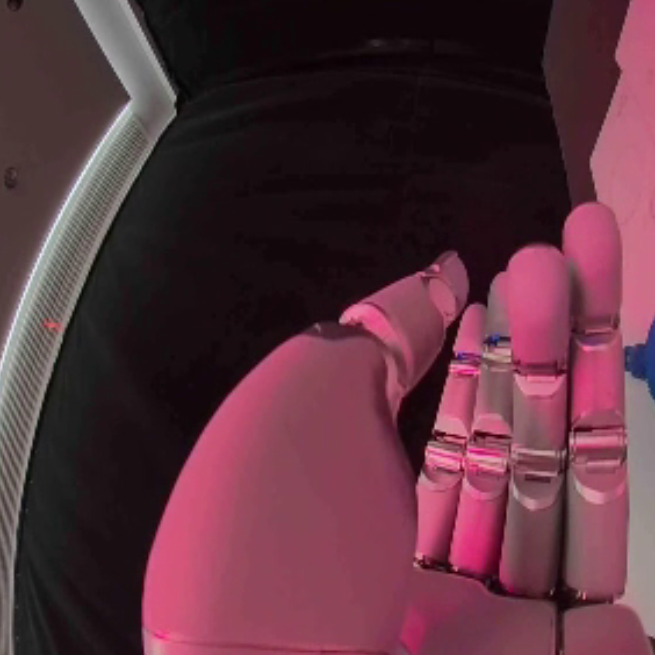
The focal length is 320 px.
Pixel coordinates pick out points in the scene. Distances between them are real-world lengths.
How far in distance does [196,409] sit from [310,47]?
4.491 ft

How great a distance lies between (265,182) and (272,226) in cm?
18.3

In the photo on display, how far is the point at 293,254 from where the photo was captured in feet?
2.877

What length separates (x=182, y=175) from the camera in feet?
4.103

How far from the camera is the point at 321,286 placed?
808 mm

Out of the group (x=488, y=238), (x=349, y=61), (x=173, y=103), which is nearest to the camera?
(x=488, y=238)

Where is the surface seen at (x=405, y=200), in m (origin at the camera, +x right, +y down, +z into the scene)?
(0.206, -0.286, 0.838)

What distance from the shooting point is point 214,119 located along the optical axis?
1360mm

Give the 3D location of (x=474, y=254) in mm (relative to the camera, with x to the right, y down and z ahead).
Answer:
(356, -154, 715)

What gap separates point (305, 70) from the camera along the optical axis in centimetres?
129.8

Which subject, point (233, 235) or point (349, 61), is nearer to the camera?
point (233, 235)

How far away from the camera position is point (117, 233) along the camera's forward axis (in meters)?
1.275

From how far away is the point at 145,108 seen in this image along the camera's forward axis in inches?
56.22

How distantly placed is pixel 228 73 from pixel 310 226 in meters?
1.179

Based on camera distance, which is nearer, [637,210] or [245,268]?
[637,210]

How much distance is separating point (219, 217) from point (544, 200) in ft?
3.314

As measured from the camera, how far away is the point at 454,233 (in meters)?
0.755

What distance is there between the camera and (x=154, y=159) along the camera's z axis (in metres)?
1.430

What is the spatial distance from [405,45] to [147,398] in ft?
4.789

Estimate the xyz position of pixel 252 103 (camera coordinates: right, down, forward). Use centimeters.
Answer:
(-36.0, -80.6, 130.7)

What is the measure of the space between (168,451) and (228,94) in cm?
135.5

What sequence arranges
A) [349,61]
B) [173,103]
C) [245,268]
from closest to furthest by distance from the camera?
1. [245,268]
2. [349,61]
3. [173,103]

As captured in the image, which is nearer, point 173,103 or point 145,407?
point 145,407
